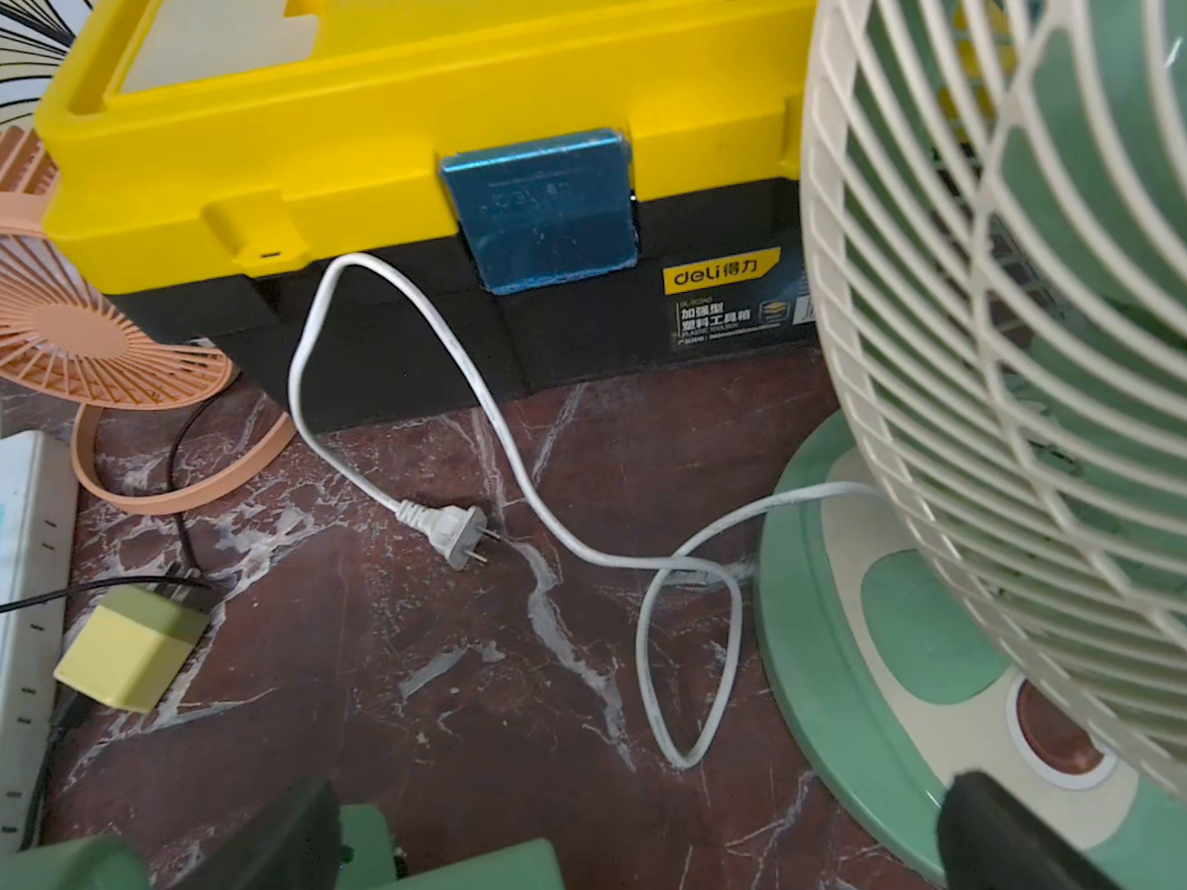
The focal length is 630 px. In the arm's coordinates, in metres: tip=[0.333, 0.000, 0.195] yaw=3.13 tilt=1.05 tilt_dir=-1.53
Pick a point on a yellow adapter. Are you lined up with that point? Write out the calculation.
Yellow adapter: pixel (131, 657)
Going straight down, the gripper lands at: (680, 861)
Error right in the picture ~ -0.245 m
Error up in the picture ~ 0.069 m
Picture right, in the arm's axes = (cos(yaw), sin(yaw)) = (cos(3.13), sin(3.13)) = (-1.000, 0.012)
Picture up, in the arm's axes = (-sin(yaw), cos(yaw)) = (-0.012, -1.000)
Move = error right * picture right + error up * picture up = -0.245 * (-1.000, 0.012) + 0.069 * (-0.012, -1.000) = (0.244, -0.072) m
Goal = tip + move = (0.333, 0.000) + (0.244, -0.072) = (0.577, -0.072) m
Length of the move = sqrt(0.244**2 + (-0.072)**2) = 0.254 m
Lined up (within 0.02 m)? 0.254 >= 0.02, so no
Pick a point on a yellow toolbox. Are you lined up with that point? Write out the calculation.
Yellow toolbox: pixel (436, 90)
Going straight down, the gripper lands at: (680, 861)
Error right in the picture ~ -0.069 m
Error up in the picture ~ 0.194 m
Picture right, in the arm's axes = (cos(yaw), sin(yaw)) = (cos(3.13), sin(3.13)) = (-1.000, 0.012)
Picture up, in the arm's axes = (-sin(yaw), cos(yaw)) = (-0.012, -1.000)
Move = error right * picture right + error up * picture up = -0.069 * (-1.000, 0.012) + 0.194 * (-0.012, -1.000) = (0.067, -0.195) m
Goal = tip + move = (0.333, 0.000) + (0.067, -0.195) = (0.400, -0.195) m
Length of the move = sqrt(0.067**2 + (-0.195)**2) = 0.206 m
Lined up (within 0.02 m)? 0.206 >= 0.02, so no
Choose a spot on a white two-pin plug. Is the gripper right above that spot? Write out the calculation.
White two-pin plug: pixel (450, 530)
Going straight down, the gripper lands at: (680, 861)
Error right in the picture ~ -0.108 m
Error up in the picture ~ 0.127 m
Picture right, in the arm's axes = (cos(yaw), sin(yaw)) = (cos(3.13), sin(3.13)) = (-1.000, 0.012)
Picture up, in the arm's axes = (-sin(yaw), cos(yaw)) = (-0.012, -1.000)
Move = error right * picture right + error up * picture up = -0.108 * (-1.000, 0.012) + 0.127 * (-0.012, -1.000) = (0.106, -0.128) m
Goal = tip + move = (0.333, 0.000) + (0.106, -0.128) = (0.439, -0.128) m
Length of the move = sqrt(0.106**2 + (-0.128)**2) = 0.166 m
Lined up (within 0.02 m)? 0.166 >= 0.02, so no
